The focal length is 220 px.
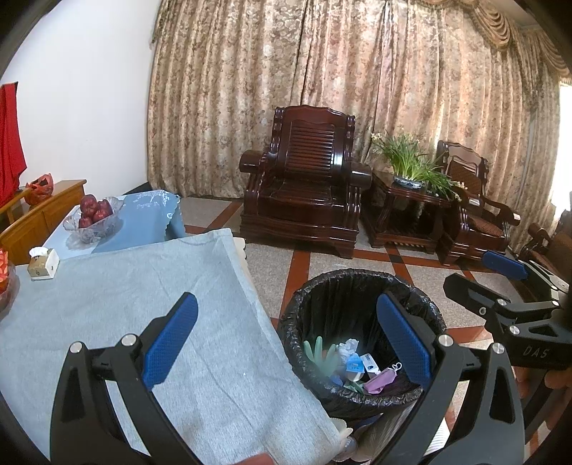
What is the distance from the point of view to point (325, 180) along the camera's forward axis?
1.818 m

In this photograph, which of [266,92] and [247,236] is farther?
[266,92]

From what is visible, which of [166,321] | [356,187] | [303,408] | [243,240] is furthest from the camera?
[356,187]

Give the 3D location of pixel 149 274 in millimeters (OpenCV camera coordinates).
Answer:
(-340, 99, 459)

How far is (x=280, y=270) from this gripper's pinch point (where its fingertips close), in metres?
1.206

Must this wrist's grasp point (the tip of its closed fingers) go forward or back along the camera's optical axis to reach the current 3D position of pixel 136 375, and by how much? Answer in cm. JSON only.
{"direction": "back", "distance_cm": 8.3}

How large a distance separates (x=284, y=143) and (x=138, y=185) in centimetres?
174.8

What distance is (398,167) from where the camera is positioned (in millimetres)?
1497

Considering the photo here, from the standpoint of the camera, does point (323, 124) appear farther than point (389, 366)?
Yes

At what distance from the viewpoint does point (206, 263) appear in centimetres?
51.9

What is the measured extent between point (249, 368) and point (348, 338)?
0.351 m

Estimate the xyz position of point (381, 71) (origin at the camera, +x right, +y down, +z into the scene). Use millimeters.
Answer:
(865, -1502, 1477)

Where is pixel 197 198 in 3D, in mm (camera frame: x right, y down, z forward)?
(-997, -401, 2266)

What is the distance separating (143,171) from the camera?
2121 mm

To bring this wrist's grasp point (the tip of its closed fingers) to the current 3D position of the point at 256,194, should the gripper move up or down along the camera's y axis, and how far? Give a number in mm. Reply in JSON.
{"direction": "up", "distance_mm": 296}

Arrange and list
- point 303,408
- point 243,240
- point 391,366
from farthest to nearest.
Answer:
point 243,240 > point 391,366 > point 303,408

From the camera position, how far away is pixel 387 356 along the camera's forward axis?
48.0 cm

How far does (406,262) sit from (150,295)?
161.9 cm

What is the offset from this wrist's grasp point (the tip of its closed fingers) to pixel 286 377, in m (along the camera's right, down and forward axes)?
(-0.002, 0.184, 0.155)

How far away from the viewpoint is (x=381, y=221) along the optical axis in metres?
1.554

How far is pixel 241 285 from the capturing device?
43.5cm

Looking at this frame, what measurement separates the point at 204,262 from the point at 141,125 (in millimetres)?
2402

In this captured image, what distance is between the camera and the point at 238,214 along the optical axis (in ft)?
6.418

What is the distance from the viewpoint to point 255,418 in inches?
8.92

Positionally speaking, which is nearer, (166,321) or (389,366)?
(166,321)

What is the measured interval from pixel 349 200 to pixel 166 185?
6.722ft

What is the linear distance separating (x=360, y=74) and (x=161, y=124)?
2.167 metres
